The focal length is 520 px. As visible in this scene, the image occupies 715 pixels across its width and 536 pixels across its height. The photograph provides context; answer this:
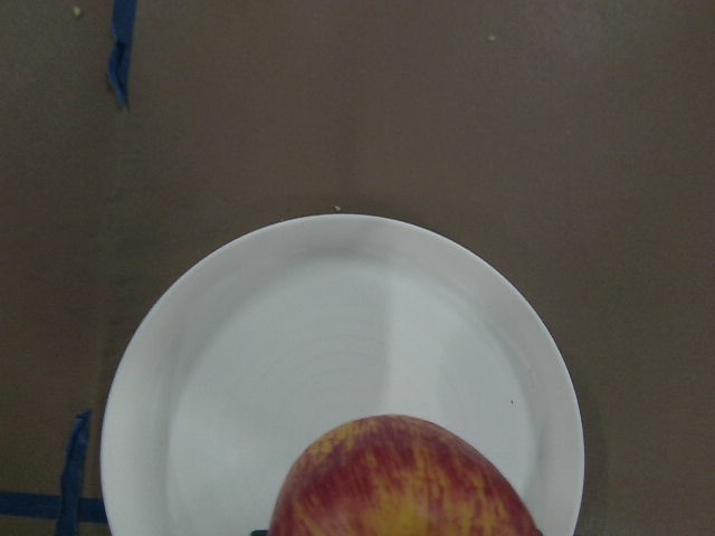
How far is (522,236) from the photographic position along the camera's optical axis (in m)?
0.224

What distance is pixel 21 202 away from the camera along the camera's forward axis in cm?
22.2

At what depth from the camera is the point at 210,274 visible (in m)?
0.204

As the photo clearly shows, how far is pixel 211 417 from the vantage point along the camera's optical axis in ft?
0.689

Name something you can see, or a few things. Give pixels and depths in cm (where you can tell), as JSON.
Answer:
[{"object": "bare plate", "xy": [335, 336], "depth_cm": 21.4}, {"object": "apple", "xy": [402, 479]}]

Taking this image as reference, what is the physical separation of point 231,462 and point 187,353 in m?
0.048

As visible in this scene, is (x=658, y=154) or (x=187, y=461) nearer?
(x=187, y=461)

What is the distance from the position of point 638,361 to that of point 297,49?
20.0 cm

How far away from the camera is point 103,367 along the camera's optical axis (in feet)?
0.716

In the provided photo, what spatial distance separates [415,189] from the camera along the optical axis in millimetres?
225

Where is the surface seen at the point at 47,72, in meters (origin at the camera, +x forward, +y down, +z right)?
(0.226, -0.087, -0.136)

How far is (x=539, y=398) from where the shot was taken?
0.208 meters

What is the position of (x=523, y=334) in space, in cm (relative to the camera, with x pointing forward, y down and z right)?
(20.7, 2.6, 6.6)

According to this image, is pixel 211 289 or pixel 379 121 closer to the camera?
pixel 211 289

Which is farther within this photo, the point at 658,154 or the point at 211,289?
the point at 658,154

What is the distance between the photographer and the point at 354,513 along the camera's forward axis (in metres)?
0.152

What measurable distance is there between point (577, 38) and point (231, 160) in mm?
162

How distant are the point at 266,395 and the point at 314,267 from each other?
0.184 feet
